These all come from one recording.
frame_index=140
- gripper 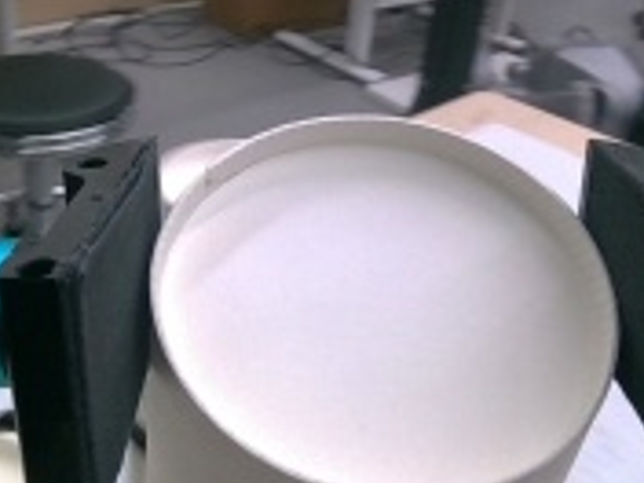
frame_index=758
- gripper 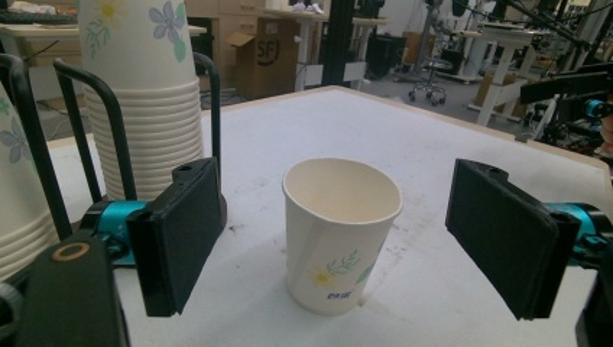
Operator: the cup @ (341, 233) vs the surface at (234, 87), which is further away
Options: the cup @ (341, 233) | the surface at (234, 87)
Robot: the surface at (234, 87)
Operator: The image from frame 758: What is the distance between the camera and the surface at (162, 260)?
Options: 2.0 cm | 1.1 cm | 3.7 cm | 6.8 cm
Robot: 6.8 cm
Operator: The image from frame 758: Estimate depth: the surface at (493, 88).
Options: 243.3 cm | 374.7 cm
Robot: 243.3 cm
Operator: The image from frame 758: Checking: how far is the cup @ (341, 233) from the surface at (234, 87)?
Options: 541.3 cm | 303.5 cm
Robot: 303.5 cm
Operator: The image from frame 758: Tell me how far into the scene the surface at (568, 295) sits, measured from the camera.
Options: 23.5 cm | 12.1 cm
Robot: 23.5 cm
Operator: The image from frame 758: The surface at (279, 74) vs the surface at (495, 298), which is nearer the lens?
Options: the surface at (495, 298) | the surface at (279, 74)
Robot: the surface at (495, 298)
